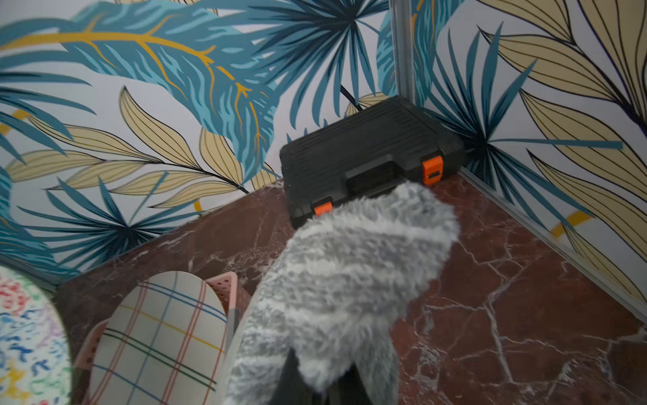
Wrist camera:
| lens-to-surface at (548, 301) distance | 300mm |
| camera range to the surface at (150, 374) | 368mm |
| depth of the surface at (484, 251) | 364mm |
| the surface at (494, 252) camera depth | 358mm |
| range to the surface at (137, 267) | 622mm |
| sensor-to-surface at (580, 28) distance | 249mm |
| depth to the surface at (528, 22) | 295mm |
